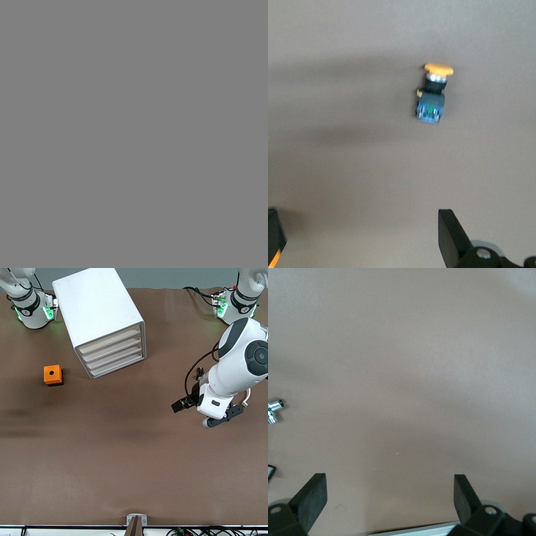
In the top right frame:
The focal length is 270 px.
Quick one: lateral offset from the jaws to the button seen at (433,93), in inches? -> 3.6 to the right
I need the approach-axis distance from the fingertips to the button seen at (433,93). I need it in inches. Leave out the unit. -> 8.8
